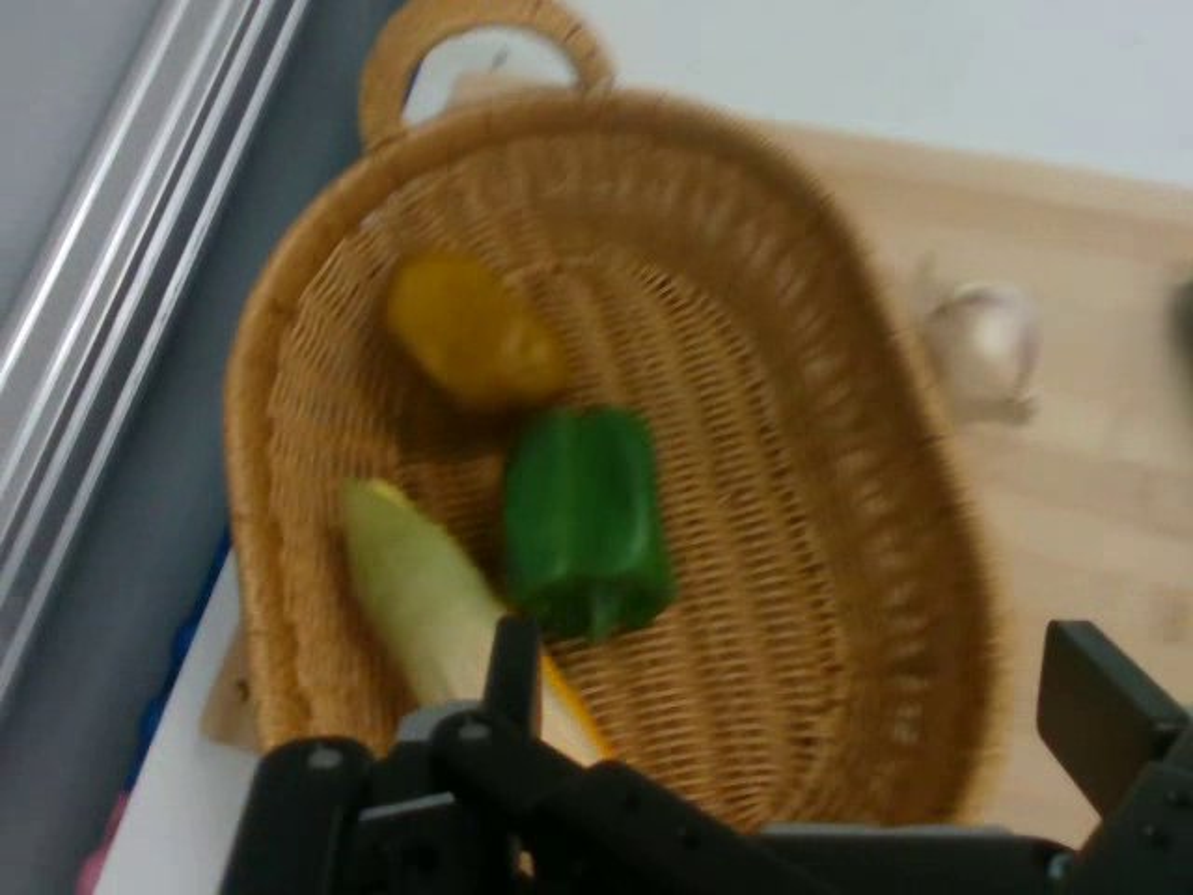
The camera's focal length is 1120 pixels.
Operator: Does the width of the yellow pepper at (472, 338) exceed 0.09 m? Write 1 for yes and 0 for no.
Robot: 0
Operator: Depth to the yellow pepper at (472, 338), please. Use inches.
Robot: 18.3
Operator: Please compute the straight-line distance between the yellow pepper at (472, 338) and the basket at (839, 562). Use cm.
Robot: 17.5
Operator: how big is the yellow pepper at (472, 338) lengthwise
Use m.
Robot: 0.085
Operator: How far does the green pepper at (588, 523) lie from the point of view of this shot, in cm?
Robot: 41.6
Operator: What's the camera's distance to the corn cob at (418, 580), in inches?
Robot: 16.6
